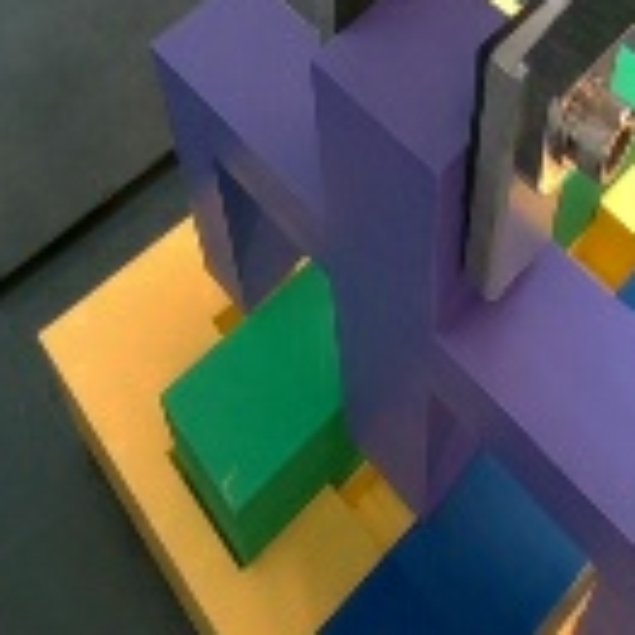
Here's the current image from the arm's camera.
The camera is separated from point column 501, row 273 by 134 mm.
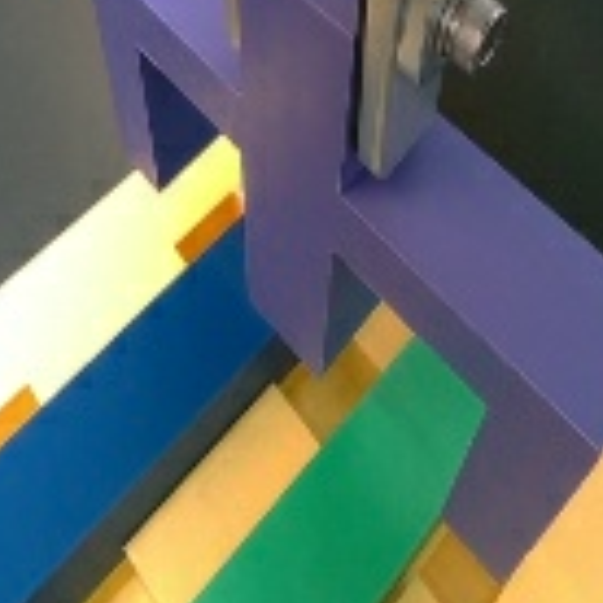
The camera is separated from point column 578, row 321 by 137 mm.
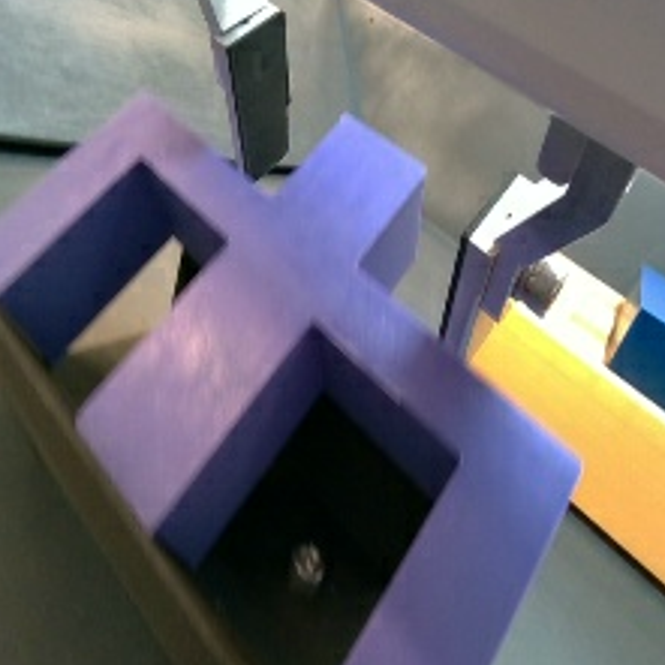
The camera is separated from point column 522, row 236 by 98 mm.
